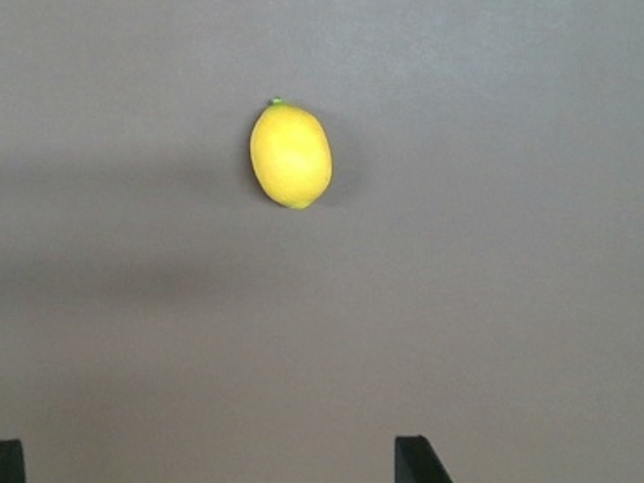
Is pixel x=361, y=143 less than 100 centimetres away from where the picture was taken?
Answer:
Yes
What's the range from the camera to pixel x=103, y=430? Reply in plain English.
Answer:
The camera's distance to pixel x=103, y=430 comes out to 60.8 centimetres.
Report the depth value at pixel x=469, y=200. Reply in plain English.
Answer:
In this image, the depth of pixel x=469, y=200 is roughly 57.9 centimetres.
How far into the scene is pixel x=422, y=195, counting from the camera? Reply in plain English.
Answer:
Seen from the camera, pixel x=422, y=195 lies at a depth of 57.5 centimetres.
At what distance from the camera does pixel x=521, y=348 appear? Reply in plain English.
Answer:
The picture puts pixel x=521, y=348 at a depth of 61.9 centimetres.
